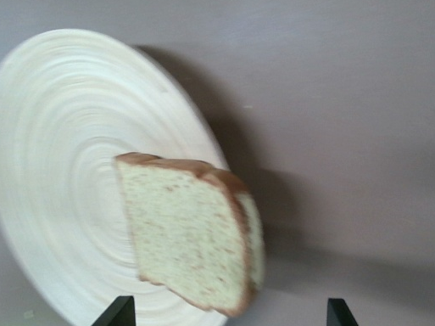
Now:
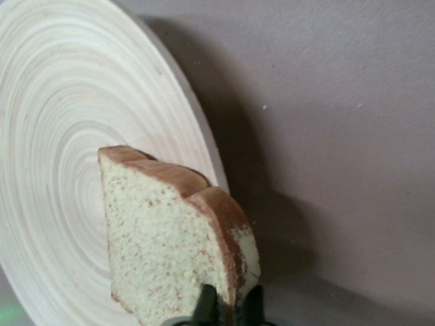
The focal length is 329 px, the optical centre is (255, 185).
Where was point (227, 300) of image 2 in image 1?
[241, 245]
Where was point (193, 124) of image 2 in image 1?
[195, 126]
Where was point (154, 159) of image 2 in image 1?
[162, 158]
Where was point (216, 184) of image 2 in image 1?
[219, 167]
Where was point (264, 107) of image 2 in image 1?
[246, 106]
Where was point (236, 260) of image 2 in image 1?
[242, 215]
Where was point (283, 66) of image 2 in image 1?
[256, 75]
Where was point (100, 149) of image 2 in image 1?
[115, 157]
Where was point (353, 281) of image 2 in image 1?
[329, 224]
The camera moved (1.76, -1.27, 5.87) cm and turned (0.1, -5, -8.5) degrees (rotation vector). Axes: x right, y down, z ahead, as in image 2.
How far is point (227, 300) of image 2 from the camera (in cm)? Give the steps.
Same point in image 1: (241, 245)
Lens distortion: small
Corrected for the turn = (241, 245) rotated by (-0.1, 5, 8.5) degrees = (261, 245)
Disparity in y = 245 - 300 = -55 px
Pixels from centre = 245 - 185 = 60 px
Depth = (focal length × move down - pixels from centre × move ahead) / disparity = (329 × (-1.27) - 60 × 5.87) / (-55) = (-417.83 - 352.2) / (-55) = -770.03 / (-55) = 14.0 cm
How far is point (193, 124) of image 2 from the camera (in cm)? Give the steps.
Same point in image 1: (195, 126)
Lens distortion: small
Corrected for the turn = (195, 126) rotated by (-0.1, 5, 8.5) degrees = (233, 121)
Disparity in x = 233 - 193 = 40 px
Pixels from centre = 233 - 255 = -22 px
Depth = (focal length × move right - pixels from centre × move ahead) / disparity = (329 × 1.76 - (-22) × 5.87) / 40 = (579.04 - (-129.14)) / 40 = 708.18 / 40 = 17.7 cm
